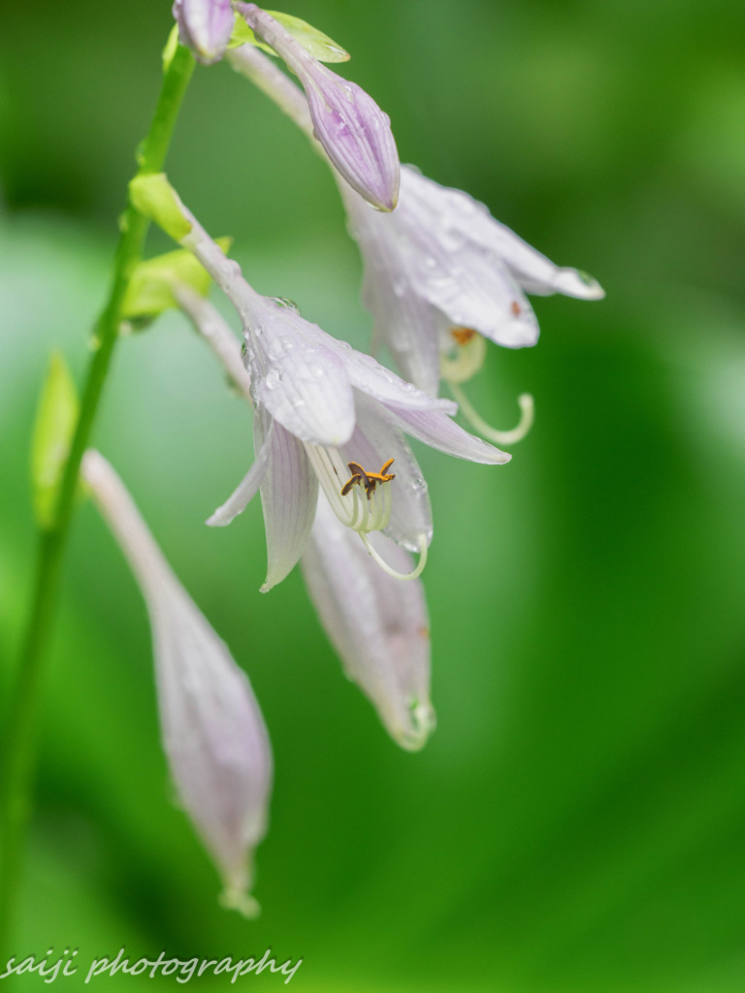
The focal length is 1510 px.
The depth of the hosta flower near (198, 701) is 14.1 centimeters.
